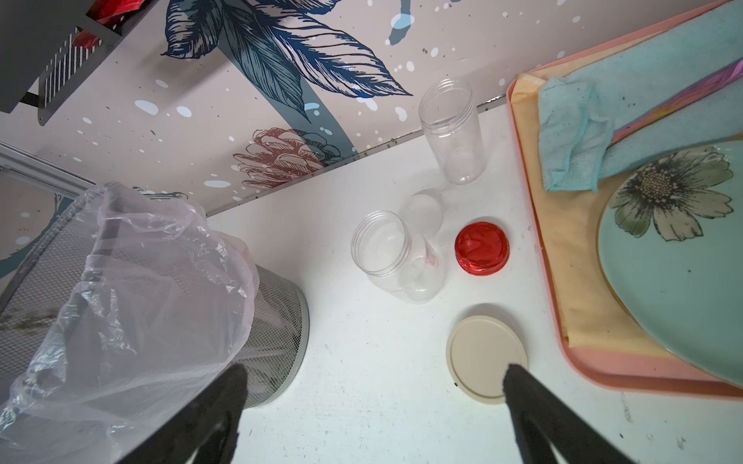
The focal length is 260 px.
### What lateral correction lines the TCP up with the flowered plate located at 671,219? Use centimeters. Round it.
right 28 centimeters

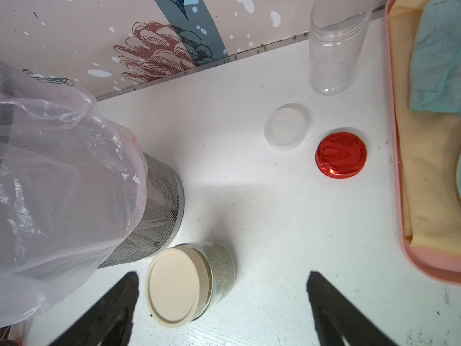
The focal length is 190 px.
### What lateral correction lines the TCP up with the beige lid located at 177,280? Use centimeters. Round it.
left 5 centimeters

